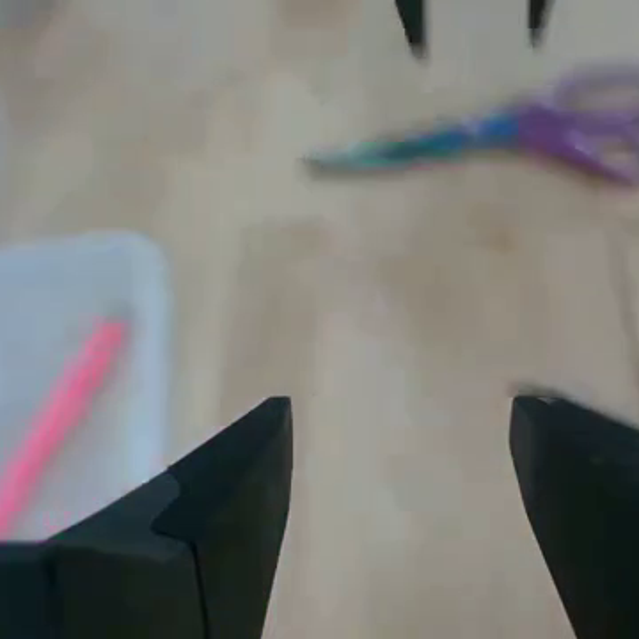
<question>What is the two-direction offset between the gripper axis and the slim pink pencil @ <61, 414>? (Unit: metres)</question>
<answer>0.145 m left, then 0.073 m down</answer>
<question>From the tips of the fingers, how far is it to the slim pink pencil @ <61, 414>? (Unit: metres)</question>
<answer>0.213 m</answer>
